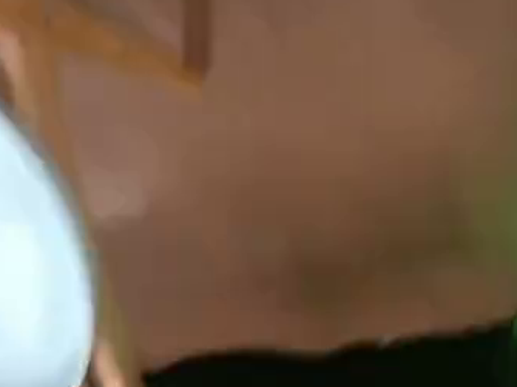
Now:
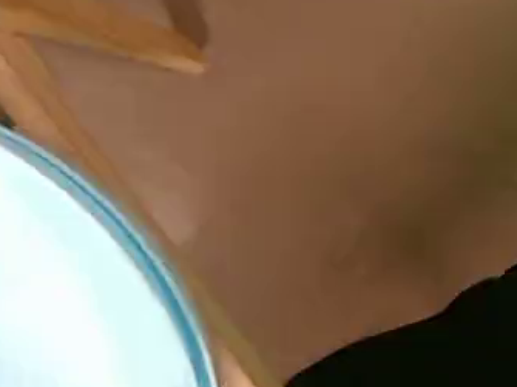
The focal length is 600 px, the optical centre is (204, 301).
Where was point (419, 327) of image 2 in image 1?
[302, 358]
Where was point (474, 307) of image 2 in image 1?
[351, 359]
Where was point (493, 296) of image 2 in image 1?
[369, 357]
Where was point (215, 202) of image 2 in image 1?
[169, 194]
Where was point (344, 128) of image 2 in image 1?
[293, 181]
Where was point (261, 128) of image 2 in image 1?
[226, 154]
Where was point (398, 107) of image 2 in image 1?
[341, 182]
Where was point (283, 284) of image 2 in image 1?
[202, 279]
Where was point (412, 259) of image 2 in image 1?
[315, 302]
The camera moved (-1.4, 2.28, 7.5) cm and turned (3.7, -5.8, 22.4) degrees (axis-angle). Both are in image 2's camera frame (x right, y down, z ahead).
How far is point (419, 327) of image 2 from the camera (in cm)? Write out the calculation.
In image 1: (302, 358)
Lens distortion: small
Corrected for the turn = (302, 358) rotated by (-3.7, 5.8, -22.4) degrees = (387, 343)
Parallax in x = 387 - 419 = -32 px
Pixels from centre = 387 - 204 = 183 px
Depth = (focal length * move right - pixels from centre * move ahead) / parallax = (600 * (-1.4) - 183 * 7.5) / (-32) = (-840 - 1372.5) / (-32) = -2212.5 / (-32) = 69.1 cm
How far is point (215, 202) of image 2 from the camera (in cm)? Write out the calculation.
In image 1: (169, 194)
Lens distortion: small
Corrected for the turn = (169, 194) rotated by (-3.7, 5.8, -22.4) degrees = (198, 242)
Parallax in y = 242 - 202 = 40 px
Pixels from centre = 242 - 301 = -59 px
Depth = (focal length * move down - pixels from centre * move ahead) / parallax = (600 * 2.28 - (-59) * 7.5) / 40 = (1368 - (-442.5)) / 40 = 1810.5 / 40 = 45.3 cm
